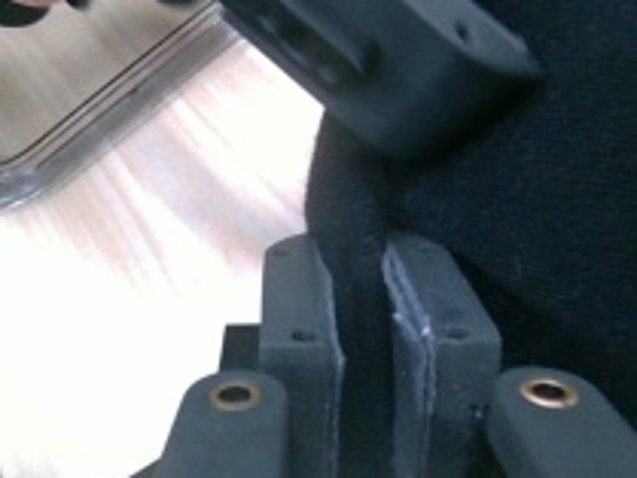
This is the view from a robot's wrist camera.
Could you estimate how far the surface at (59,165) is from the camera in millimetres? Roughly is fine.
About 183 mm from the camera.

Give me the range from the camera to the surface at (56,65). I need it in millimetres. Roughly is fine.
Close to 208 mm.

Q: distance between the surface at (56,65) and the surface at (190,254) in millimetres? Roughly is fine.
Close to 95 mm.

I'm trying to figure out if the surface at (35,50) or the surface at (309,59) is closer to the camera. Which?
That would be the surface at (309,59).

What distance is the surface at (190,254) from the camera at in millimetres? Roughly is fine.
The depth is 155 mm.

